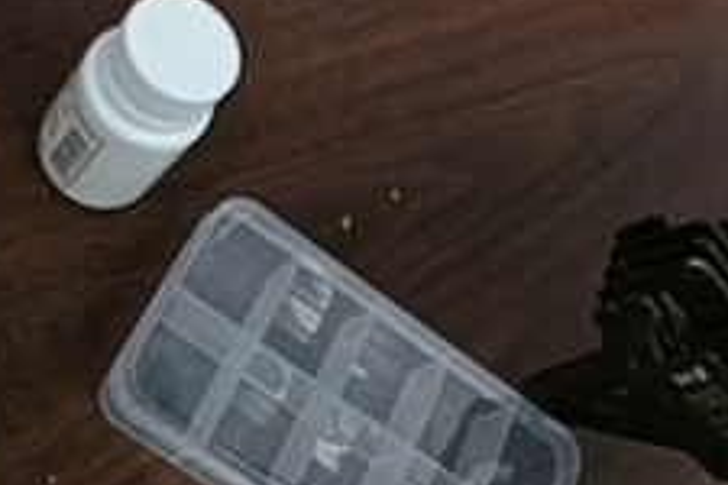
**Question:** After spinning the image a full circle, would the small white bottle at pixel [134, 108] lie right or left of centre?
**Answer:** left

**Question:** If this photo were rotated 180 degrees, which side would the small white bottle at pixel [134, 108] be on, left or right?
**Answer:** right

